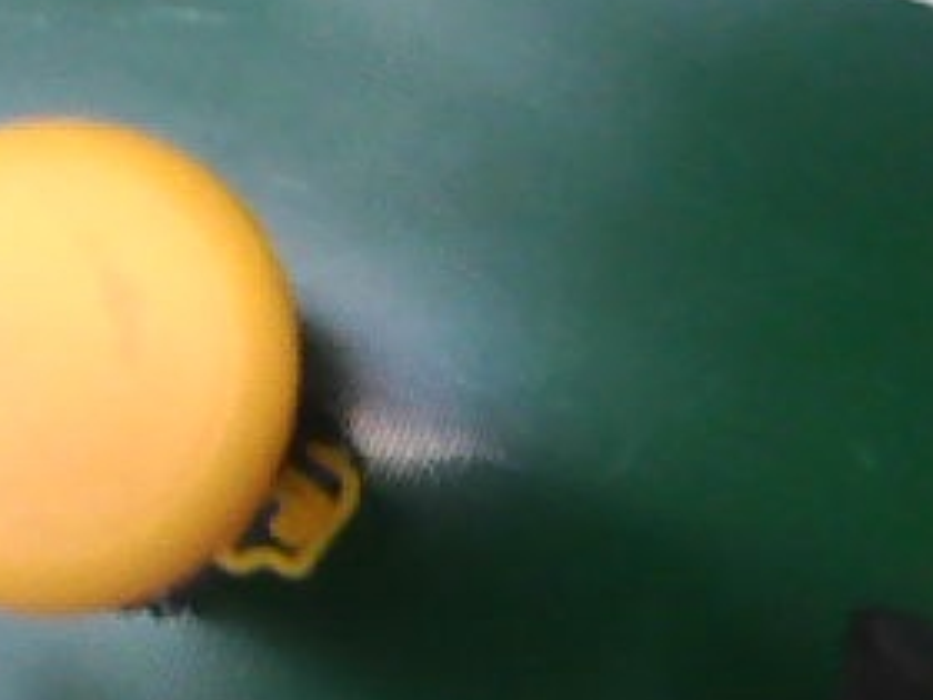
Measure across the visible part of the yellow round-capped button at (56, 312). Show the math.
Actual span ≈ 3.8 cm
Opposite edges: (56, 121), (56, 611)
Apparent span = 611 - 121 = 490 px
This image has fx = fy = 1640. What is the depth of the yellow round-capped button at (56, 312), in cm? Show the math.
Distance from the camera = focal length * actual span / apparent span = 1640 * 3.8 / 490 = 12.7 cm
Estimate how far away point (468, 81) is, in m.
0.202
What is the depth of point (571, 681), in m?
0.192
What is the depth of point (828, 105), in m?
0.198
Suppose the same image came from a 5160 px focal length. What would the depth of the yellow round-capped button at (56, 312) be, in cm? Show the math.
Distance from the camera = focal length * actual span / apparent span = 5160 * 3.8 / 490 = 40.0 cm
